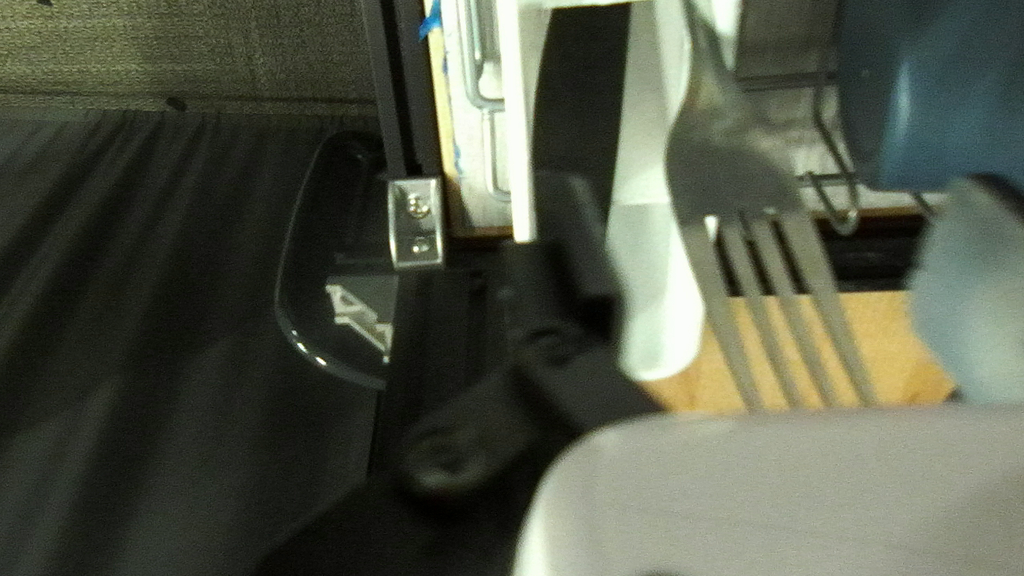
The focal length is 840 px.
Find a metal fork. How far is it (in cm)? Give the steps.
Pixel: (733, 190)
Edge pixels: (681, 234), (798, 192)
Size in pixels = sqrt((798 - 681)^2 + (234 - 192)^2) = 124 px
True size: about 2.1 cm
Depth = focal length * true size / size in pixels = 840 * 2.1 / 124 = 14.2 cm
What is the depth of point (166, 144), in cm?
120.4
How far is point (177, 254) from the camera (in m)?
1.003
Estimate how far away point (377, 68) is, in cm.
29.5
